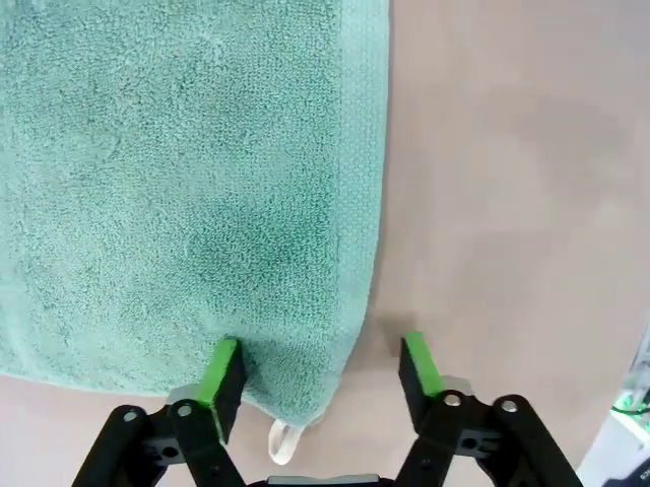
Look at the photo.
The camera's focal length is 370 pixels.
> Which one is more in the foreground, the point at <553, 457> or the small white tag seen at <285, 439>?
the point at <553, 457>
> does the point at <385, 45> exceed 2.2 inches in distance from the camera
yes
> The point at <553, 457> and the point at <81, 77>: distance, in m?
roughly 0.200 metres
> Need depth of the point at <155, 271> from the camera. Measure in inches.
roughly 5.4 inches
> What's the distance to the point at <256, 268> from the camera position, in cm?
roughly 13.8 centimetres
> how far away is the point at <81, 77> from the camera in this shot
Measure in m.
roughly 0.113 metres
